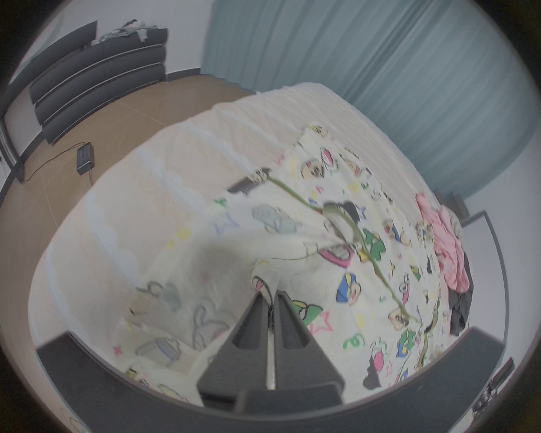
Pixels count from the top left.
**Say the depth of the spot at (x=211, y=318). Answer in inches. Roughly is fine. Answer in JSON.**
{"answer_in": 3}

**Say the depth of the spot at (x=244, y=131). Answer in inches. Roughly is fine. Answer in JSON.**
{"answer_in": 8}

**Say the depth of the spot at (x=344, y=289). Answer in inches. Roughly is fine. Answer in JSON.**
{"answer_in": 4}

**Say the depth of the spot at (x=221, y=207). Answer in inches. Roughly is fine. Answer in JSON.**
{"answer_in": 5}

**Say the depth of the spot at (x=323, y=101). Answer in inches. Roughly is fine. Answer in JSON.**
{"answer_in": 18}

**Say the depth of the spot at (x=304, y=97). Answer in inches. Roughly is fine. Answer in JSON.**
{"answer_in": 15}

